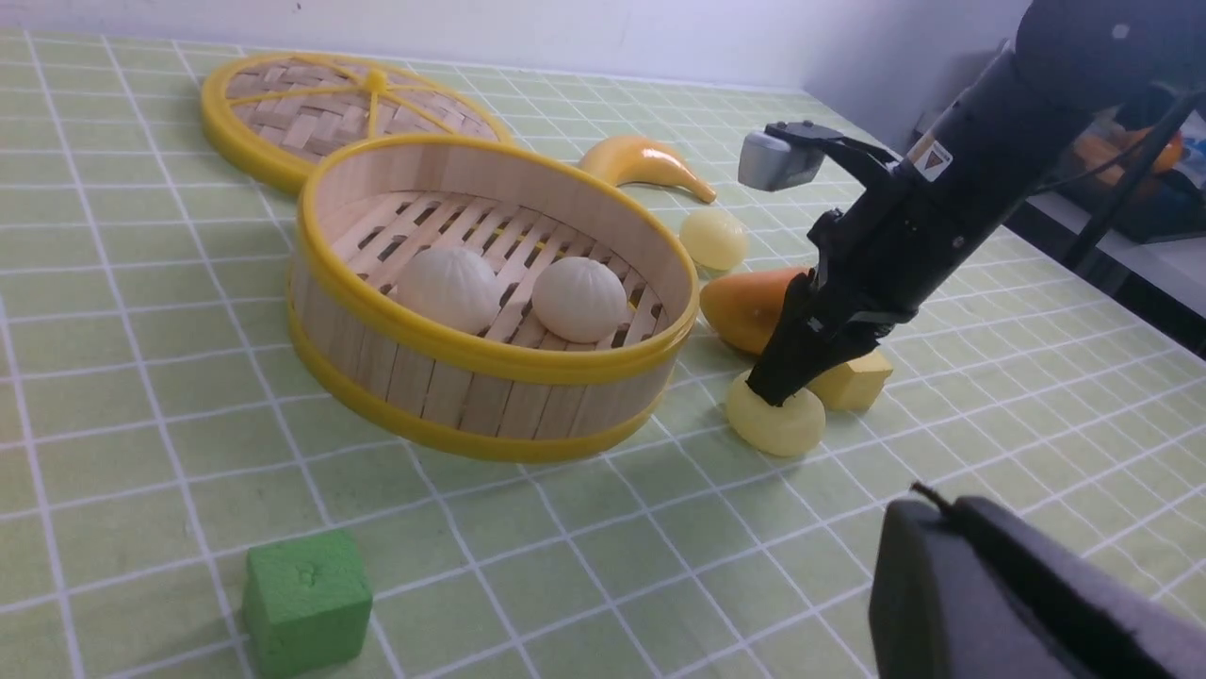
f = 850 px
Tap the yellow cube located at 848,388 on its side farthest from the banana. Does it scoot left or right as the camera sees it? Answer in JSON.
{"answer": "left"}
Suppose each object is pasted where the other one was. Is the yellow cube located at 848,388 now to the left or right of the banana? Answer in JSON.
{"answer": "left"}
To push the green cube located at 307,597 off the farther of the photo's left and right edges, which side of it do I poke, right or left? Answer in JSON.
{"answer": "left"}
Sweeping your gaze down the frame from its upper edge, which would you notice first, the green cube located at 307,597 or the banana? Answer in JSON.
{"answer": "the banana"}
